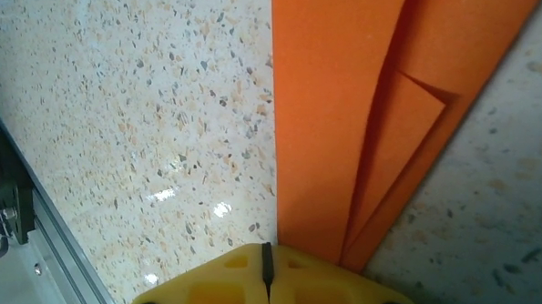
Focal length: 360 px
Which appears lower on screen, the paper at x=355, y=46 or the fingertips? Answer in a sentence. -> The fingertips are lower in the picture.
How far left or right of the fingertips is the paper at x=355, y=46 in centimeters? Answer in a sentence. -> To be in line with the paper at x=355, y=46, the fingertips should slide 1.5 cm right.
